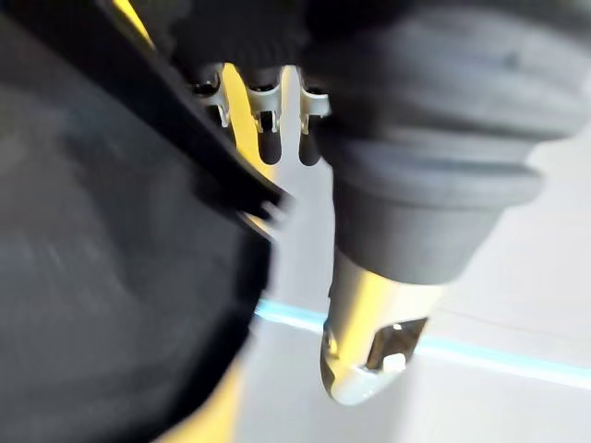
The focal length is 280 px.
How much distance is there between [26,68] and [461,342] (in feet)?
1.915

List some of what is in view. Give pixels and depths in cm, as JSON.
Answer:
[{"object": "dark housing", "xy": [102, 276], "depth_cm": 9.8}]

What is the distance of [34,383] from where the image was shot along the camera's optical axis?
0.084 meters

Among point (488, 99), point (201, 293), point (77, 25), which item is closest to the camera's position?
point (488, 99)

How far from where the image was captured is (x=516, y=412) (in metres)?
0.464

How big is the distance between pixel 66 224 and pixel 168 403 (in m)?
0.108

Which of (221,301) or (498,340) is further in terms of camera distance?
(498,340)

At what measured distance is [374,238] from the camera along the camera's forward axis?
0.226 ft

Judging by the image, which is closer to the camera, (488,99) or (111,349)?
(488,99)

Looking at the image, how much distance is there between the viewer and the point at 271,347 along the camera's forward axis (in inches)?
20.48

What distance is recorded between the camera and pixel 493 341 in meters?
0.474

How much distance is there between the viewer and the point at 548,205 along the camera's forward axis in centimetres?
47.2

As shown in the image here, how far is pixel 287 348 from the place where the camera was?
516 millimetres

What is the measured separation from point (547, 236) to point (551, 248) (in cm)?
2.1

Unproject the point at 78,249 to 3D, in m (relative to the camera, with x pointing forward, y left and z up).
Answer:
(0.089, 0.072, -0.006)

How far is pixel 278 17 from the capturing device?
0.067 m

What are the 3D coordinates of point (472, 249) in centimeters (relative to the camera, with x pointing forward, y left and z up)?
(7.0, -4.2, -0.5)

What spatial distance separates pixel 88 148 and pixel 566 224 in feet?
2.080
